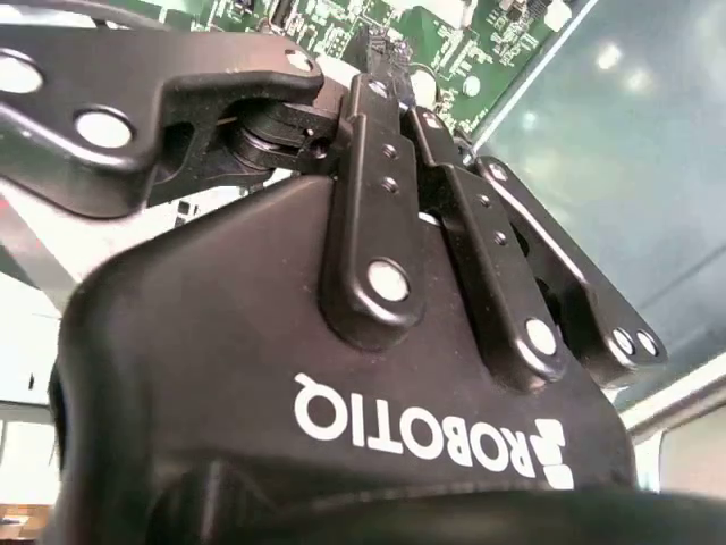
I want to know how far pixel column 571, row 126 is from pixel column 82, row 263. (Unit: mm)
170 mm.
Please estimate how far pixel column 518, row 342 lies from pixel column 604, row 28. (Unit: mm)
157 mm.
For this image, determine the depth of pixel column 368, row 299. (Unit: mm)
67 mm.
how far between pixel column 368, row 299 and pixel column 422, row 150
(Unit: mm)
66 mm.
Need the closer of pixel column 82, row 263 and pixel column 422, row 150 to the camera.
Pixel column 82, row 263.
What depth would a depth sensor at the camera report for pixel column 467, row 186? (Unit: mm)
109 mm.
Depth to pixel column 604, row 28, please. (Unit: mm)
172 mm.
